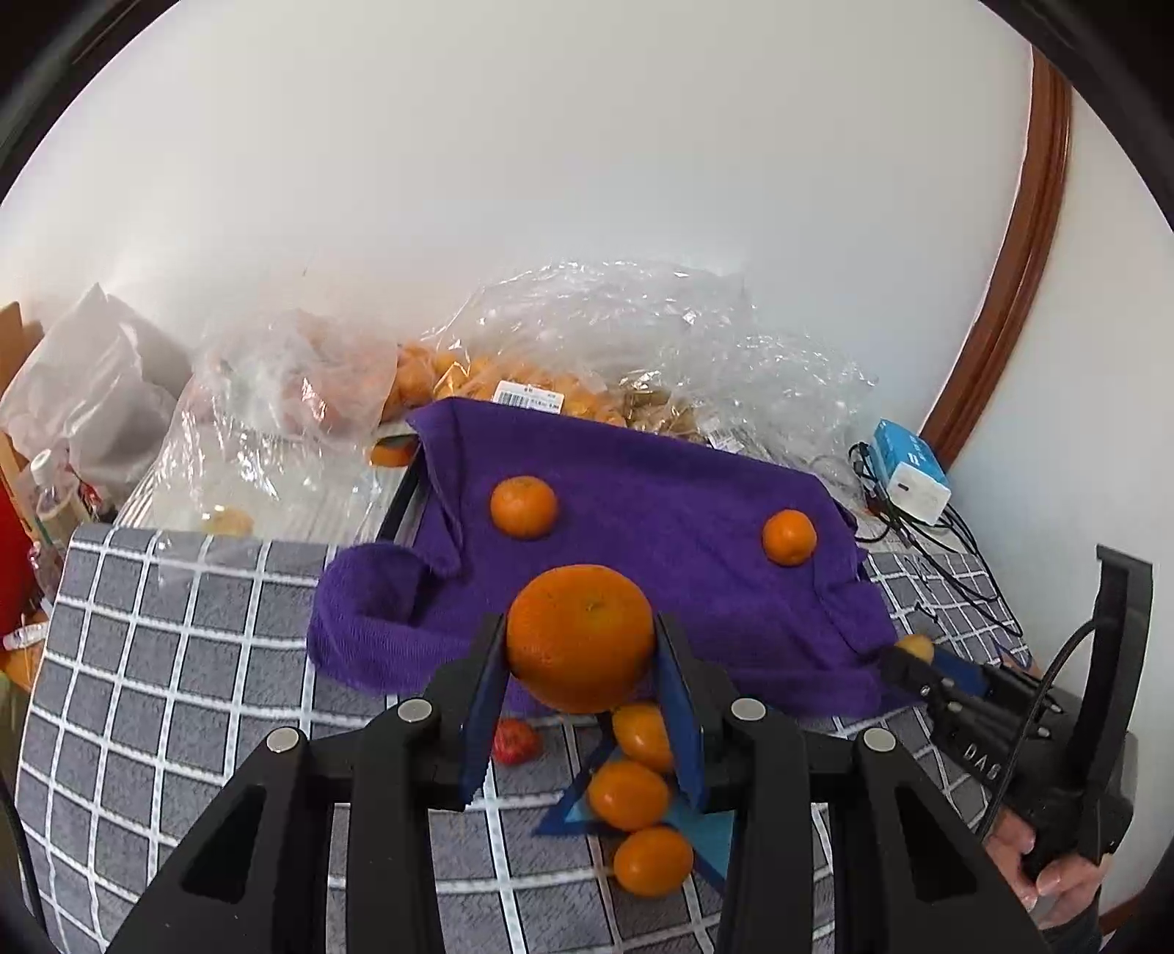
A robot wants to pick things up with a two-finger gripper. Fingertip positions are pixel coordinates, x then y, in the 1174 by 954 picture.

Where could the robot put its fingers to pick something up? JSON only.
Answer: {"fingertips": [[481, 495], [572, 533]]}

